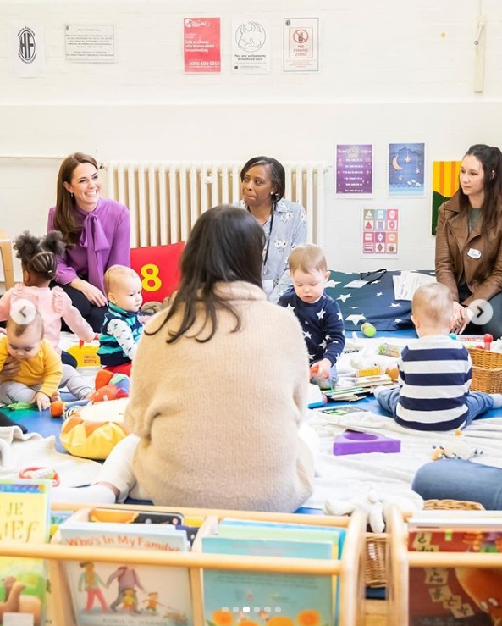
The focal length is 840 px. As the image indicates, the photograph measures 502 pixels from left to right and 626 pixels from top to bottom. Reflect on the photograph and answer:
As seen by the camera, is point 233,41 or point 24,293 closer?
point 24,293

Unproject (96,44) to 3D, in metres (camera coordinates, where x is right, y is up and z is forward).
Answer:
(-0.94, 1.63, 5.11)

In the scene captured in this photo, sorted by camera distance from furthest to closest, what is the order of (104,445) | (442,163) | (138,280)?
1. (442,163)
2. (138,280)
3. (104,445)

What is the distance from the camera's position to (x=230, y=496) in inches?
69.0

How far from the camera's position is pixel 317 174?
16.5 ft

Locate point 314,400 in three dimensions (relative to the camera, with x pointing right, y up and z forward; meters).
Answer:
(0.22, -0.31, 2.95)

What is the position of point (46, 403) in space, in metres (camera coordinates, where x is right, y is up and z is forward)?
(-0.74, -0.33, 3.04)

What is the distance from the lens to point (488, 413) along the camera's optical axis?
2.87 metres

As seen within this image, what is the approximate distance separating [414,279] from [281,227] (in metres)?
0.98

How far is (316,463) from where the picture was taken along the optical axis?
2.37 m

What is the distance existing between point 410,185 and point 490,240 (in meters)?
1.08

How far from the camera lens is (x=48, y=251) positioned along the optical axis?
11.4 feet

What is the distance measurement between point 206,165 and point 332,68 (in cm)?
94

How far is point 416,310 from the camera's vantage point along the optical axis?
267cm

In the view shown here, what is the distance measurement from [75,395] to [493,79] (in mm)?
3193

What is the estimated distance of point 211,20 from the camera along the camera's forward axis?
5.03 meters

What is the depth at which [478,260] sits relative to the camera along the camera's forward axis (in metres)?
4.08

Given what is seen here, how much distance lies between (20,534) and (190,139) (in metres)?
3.92

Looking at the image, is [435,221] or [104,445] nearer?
[104,445]

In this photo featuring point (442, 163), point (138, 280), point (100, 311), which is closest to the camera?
point (138, 280)

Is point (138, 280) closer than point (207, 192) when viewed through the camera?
Yes

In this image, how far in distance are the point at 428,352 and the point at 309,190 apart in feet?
8.47

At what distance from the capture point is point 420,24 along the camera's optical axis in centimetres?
493
